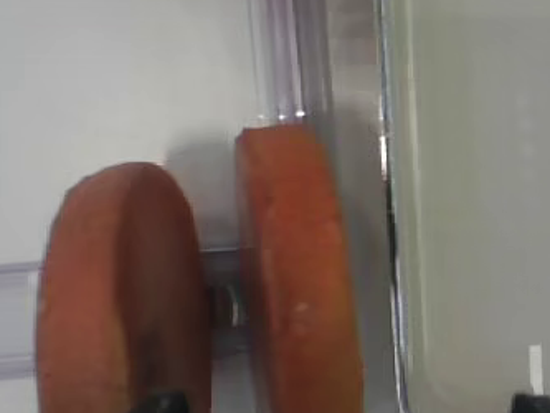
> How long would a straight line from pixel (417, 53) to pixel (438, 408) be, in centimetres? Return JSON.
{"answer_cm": 10.9}
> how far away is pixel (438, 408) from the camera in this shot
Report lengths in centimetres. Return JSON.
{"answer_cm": 24.8}
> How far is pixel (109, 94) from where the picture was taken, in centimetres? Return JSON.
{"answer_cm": 24.2}
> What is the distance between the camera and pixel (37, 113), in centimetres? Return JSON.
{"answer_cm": 24.4}
